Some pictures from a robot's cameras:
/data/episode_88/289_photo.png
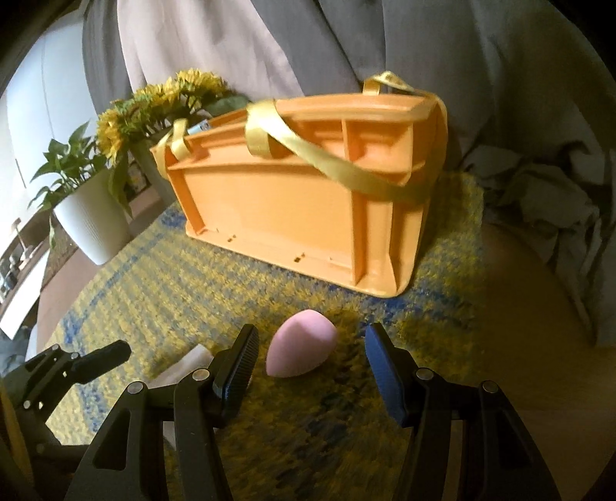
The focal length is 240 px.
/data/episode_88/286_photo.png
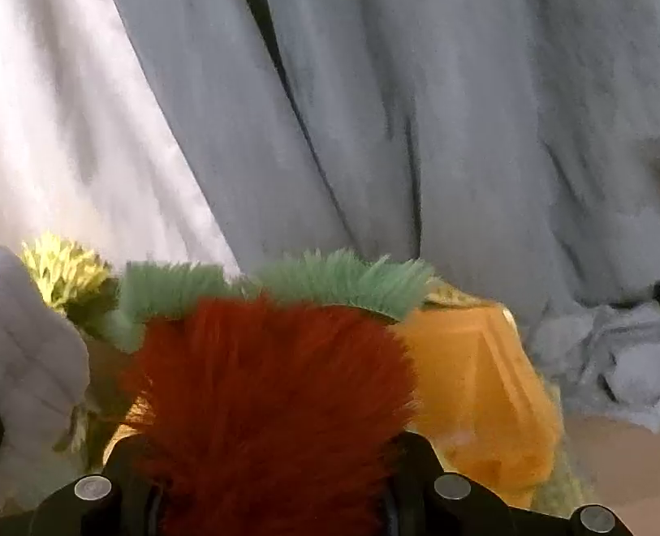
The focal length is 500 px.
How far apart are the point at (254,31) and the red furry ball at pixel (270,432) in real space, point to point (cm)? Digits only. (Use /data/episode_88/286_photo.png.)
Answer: 34.7
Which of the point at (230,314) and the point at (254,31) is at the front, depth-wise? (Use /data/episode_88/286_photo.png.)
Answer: point at (230,314)
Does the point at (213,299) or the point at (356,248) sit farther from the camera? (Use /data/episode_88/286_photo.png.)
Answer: point at (356,248)
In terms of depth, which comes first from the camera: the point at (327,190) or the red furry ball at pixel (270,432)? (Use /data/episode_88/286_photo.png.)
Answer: red furry ball at pixel (270,432)
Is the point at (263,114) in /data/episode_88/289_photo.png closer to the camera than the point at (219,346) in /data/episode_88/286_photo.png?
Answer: No.
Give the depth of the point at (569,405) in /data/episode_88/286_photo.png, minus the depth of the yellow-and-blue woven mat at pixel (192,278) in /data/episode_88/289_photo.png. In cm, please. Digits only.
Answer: 23.5
